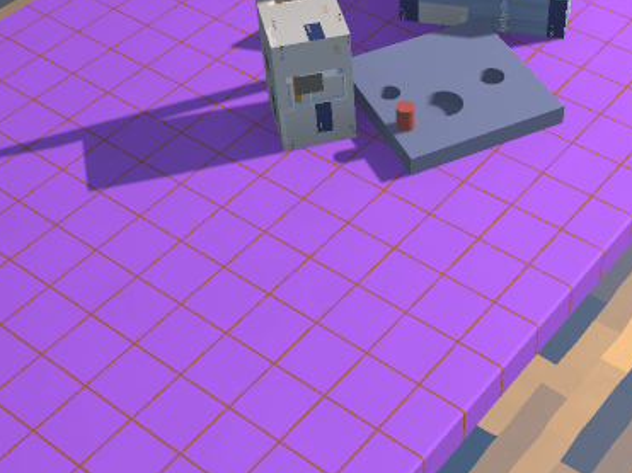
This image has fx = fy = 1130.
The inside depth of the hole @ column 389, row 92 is 0.011 meters.
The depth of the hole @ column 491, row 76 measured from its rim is 0.009 meters.
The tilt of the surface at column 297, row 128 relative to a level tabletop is 90°.
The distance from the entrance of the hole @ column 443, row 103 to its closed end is 0.009 meters.
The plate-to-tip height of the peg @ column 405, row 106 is 0.017 meters.
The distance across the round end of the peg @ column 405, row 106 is 0.013 meters.
